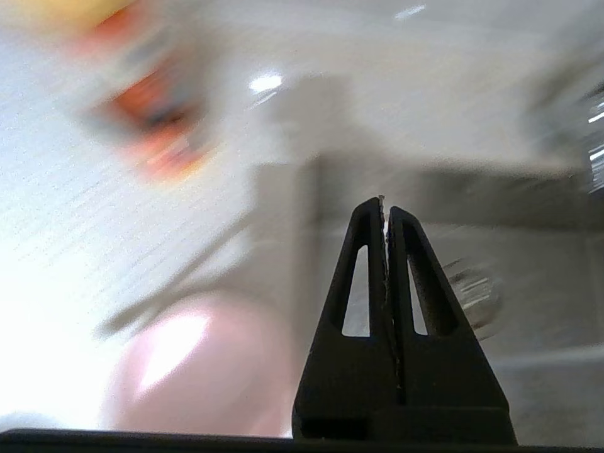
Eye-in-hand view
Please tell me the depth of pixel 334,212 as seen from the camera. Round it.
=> Roughly 37 centimetres.
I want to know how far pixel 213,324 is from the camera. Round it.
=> Roughly 34 centimetres.
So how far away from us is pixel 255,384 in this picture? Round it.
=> Roughly 33 centimetres.
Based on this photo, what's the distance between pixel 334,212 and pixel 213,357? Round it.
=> Roughly 16 centimetres.
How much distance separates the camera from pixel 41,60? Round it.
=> Roughly 37 centimetres.
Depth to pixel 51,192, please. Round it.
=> Roughly 35 centimetres.
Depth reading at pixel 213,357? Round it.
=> Roughly 33 centimetres.
